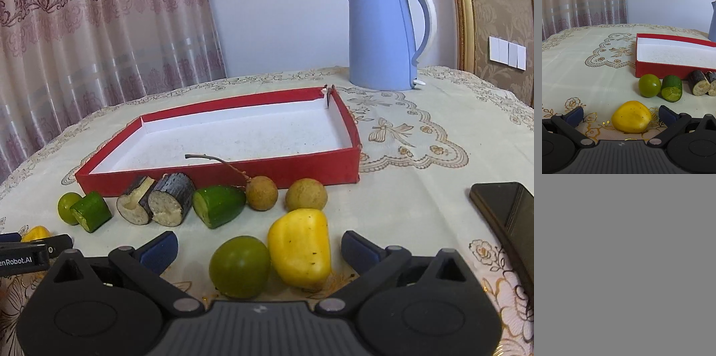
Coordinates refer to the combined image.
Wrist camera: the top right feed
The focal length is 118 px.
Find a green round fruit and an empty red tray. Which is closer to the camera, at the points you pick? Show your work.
Green round fruit: pixel (649, 85), depth ≈ 15.9 cm
Empty red tray: pixel (661, 72), depth ≈ 20.1 cm
Comparison: 15.9 < 20.1
Closer to the camera: green round fruit
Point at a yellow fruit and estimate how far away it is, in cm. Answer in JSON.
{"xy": [632, 117], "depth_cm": 12.4}
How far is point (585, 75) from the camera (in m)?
0.233
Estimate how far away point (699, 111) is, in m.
0.142
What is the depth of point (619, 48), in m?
0.339
